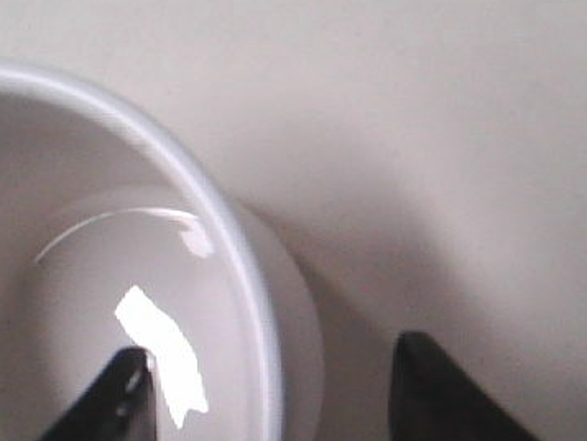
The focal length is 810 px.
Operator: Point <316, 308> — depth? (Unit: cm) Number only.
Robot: 19.4
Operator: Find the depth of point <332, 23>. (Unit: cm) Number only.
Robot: 20.6
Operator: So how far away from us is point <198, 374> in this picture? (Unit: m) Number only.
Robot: 0.193
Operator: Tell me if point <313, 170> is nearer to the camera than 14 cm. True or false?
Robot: false
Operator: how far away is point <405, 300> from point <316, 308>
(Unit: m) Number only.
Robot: 0.021
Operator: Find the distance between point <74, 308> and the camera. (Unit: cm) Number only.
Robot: 20.1
